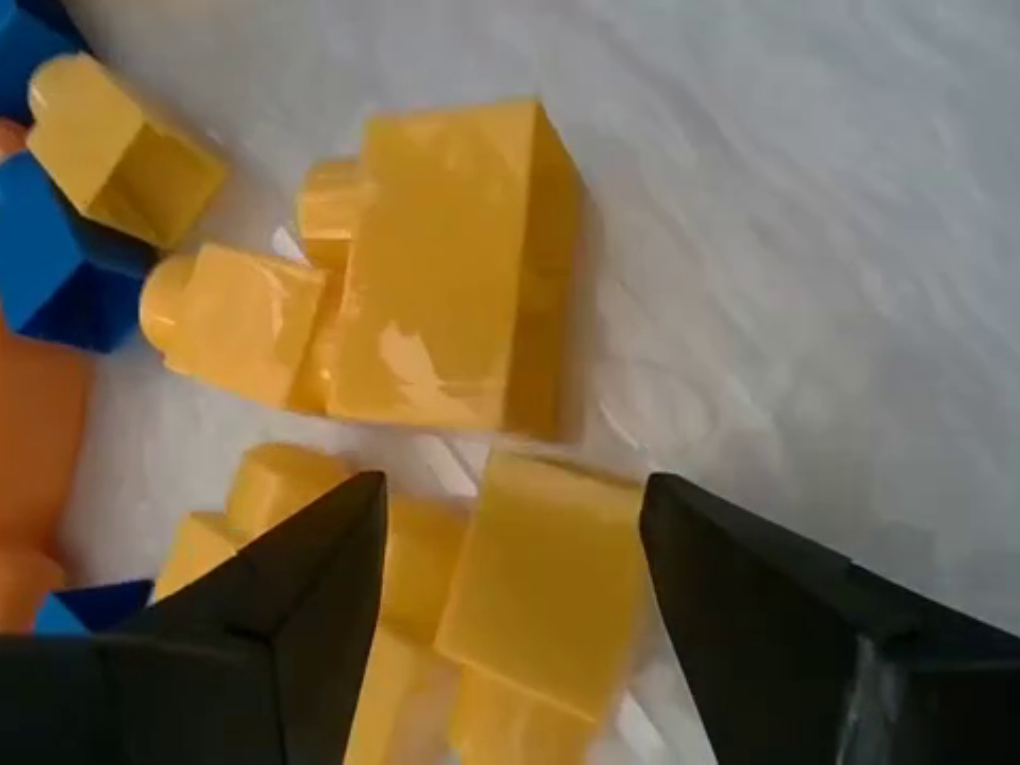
What's the range from the camera to the blue block at (66, 266)? Tell me briefly. Estimated at 176 mm.
How wide does the hand have to open to take the yellow block at (551, 574)? Tell me briefly. Something like 32 mm.
